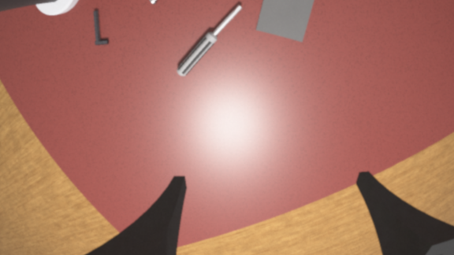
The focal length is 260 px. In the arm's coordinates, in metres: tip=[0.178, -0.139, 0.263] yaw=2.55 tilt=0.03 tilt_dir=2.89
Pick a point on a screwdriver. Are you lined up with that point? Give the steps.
Screwdriver: pixel (203, 46)
Where the gripper would land: (245, 64)
Gap right in the picture ≈ -0.057 m
Gap up in the picture ≈ 0.031 m
Picture right, in the arm's axes = (cos(yaw), sin(yaw)) = (cos(2.55), sin(2.55)) = (-0.830, 0.558)
Picture up, in the arm's axes = (-sin(yaw), cos(yaw)) = (-0.558, -0.830)
Move = gap right · picture right + gap up · picture up = -0.057 · (-0.830, 0.558) + 0.031 · (-0.558, -0.830) = (0.030, -0.058) m
Target = tip + move = (0.178, -0.139) + (0.030, -0.058) = (0.208, -0.197) m
Length of the move = √(0.030² + (-0.058)²) = 0.065 m
Lined up (within 0.02 m)? 0.065 ≥ 0.02, so no
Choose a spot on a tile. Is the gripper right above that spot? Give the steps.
Tile: pixel (284, 12)
Where the gripper would land: (245, 64)
Gap right in the picture ≈ 0.054 m
Gap up in the picture ≈ 0.075 m
Picture right, in the arm's axes = (cos(yaw), sin(yaw)) = (cos(2.55), sin(2.55)) = (-0.830, 0.558)
Picture up, in the arm's axes = (-sin(yaw), cos(yaw)) = (-0.558, -0.830)
Move = gap right · picture right + gap up · picture up = 0.054 · (-0.830, 0.558) + 0.075 · (-0.558, -0.830) = (-0.087, -0.032) m
Target = tip + move = (0.178, -0.139) + (-0.087, -0.032) = (0.091, -0.171) m
Length of the move = √((-0.087)² + (-0.032)²) = 0.093 m
Lined up (within 0.02 m)? 0.093 ≥ 0.02, so no
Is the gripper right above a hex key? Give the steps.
Hex key: pixel (97, 31)
Where the gripper would land: (245, 64)
Gap right in the picture ≈ -0.215 m
Gap up in the picture ≈ 0.064 m
Picture right, in the arm's axes = (cos(yaw), sin(yaw)) = (cos(2.55), sin(2.55)) = (-0.830, 0.558)
Picture up, in the arm's axes = (-sin(yaw), cos(yaw)) = (-0.558, -0.830)
Move = gap right · picture right + gap up · picture up = -0.215 · (-0.830, 0.558) + 0.064 · (-0.558, -0.830) = (0.143, -0.173) m
Target = tip + move = (0.178, -0.139) + (0.143, -0.173) = (0.321, -0.312) m
Length of the move = √(0.143² + (-0.173)²) = 0.224 m
Lined up (within 0.02 m)? 0.224 ≥ 0.02, so no
